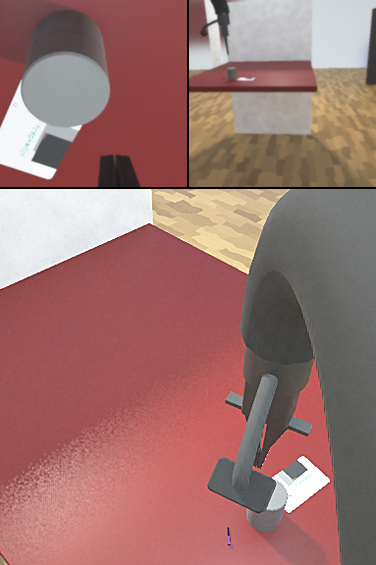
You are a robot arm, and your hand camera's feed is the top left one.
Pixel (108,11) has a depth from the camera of 9.4 in.
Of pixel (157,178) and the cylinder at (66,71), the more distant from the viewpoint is pixel (157,178).
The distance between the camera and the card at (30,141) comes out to 11.5 in.
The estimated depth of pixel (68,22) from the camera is 8.7 in.
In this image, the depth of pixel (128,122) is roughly 11.2 in.
